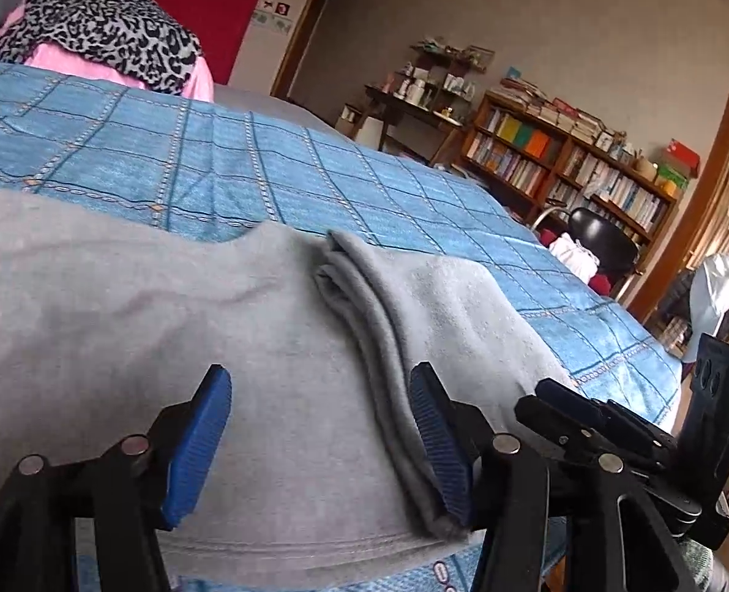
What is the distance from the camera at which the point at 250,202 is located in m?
0.404

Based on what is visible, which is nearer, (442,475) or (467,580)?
(442,475)

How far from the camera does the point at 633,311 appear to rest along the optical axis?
1962 millimetres

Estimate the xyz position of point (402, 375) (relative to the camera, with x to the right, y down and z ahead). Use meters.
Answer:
(0.022, 0.045, 0.212)

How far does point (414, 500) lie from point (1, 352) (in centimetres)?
20.6

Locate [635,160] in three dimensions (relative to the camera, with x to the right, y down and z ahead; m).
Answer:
(1.671, -0.771, 1.743)

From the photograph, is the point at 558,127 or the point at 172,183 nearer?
the point at 172,183

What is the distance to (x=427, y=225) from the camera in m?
0.632

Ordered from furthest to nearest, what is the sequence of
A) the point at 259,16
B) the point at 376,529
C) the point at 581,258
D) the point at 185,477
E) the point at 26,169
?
the point at 259,16 → the point at 581,258 → the point at 26,169 → the point at 376,529 → the point at 185,477

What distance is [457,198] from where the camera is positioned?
88.4cm

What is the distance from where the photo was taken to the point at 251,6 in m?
2.575

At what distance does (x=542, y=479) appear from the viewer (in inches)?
2.77

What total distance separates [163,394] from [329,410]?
0.088 m

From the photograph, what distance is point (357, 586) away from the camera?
0.430 feet

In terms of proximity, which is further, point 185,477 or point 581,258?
point 581,258

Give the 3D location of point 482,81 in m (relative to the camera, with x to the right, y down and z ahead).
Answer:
(1.053, -1.776, 2.718)

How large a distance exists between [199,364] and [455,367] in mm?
163

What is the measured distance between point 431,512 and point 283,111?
7.912 ft

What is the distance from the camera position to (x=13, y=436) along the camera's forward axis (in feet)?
0.286

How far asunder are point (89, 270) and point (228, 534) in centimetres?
14.7

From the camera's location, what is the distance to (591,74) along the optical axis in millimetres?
1955

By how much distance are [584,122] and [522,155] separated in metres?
0.559

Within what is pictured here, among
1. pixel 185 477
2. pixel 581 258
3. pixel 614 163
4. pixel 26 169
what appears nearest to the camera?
pixel 185 477
